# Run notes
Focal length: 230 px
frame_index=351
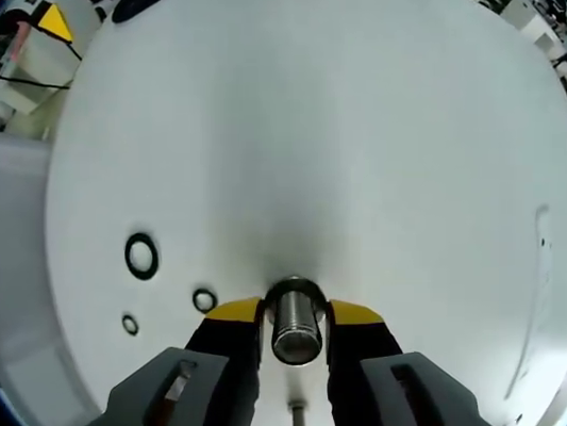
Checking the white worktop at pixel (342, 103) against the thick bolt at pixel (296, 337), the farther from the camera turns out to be the white worktop.
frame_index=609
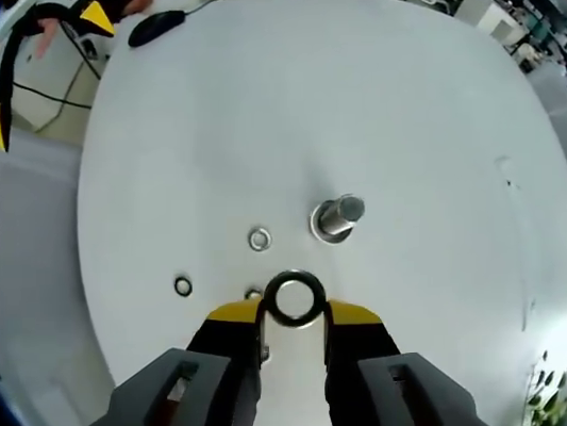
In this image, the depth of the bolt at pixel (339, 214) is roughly 0.131 m.
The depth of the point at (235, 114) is 0.217 m.
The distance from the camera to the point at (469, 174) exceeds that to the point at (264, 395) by 0.050 m.
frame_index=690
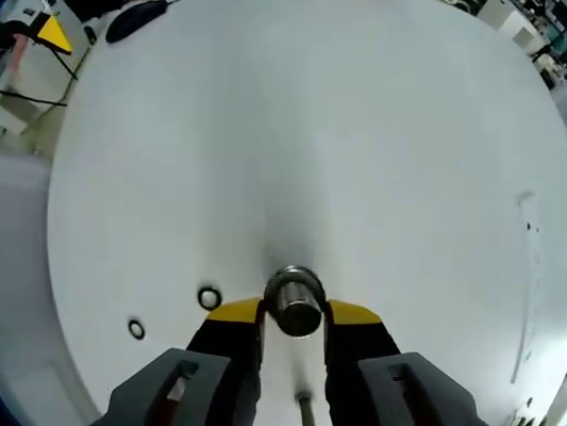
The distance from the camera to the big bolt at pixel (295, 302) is 0.087 m.
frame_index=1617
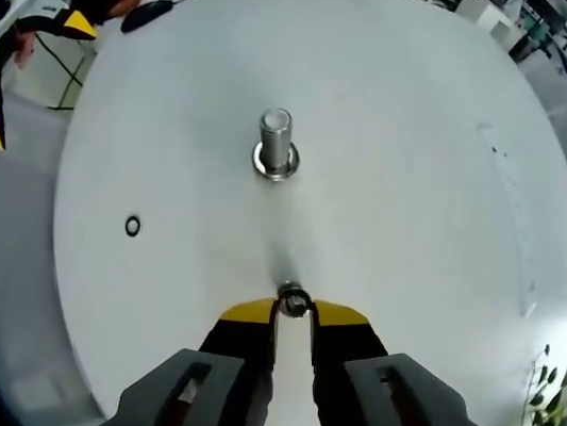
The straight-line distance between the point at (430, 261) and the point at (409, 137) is 0.125 m.
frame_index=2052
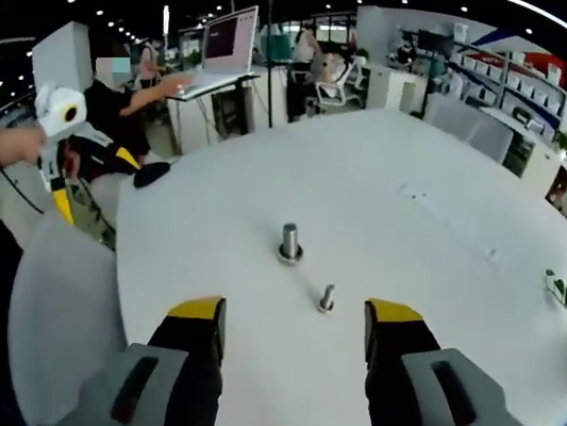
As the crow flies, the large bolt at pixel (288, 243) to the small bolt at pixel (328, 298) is 0.093 m.
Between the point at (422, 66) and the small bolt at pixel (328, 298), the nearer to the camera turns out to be the small bolt at pixel (328, 298).
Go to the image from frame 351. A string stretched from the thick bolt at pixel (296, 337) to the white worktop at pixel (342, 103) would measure 0.149 m.
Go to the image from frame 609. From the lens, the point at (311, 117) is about 0.217 m away.
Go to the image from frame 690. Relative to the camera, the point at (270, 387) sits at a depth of 0.138 m.
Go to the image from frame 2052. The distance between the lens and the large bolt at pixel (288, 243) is 0.304 m.
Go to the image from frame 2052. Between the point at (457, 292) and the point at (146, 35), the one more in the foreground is the point at (457, 292).
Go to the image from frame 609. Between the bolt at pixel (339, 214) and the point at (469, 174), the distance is 0.222 m.
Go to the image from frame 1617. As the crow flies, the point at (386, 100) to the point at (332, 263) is 0.184 m.
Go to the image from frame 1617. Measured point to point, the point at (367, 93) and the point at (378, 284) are 0.195 m apart.
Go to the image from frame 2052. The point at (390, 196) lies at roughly 0.440 m from the camera.
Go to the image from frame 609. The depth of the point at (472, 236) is 0.195 m.
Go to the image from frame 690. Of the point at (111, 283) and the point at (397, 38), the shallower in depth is the point at (111, 283).
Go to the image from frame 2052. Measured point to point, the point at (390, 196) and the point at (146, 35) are 4.794 m apart.
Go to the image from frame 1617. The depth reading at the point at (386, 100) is 0.209 m.
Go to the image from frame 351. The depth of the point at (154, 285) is 0.140 m.
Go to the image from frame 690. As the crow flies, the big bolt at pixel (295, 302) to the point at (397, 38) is 0.307 m.
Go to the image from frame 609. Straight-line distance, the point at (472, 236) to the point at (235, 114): 0.303 m.
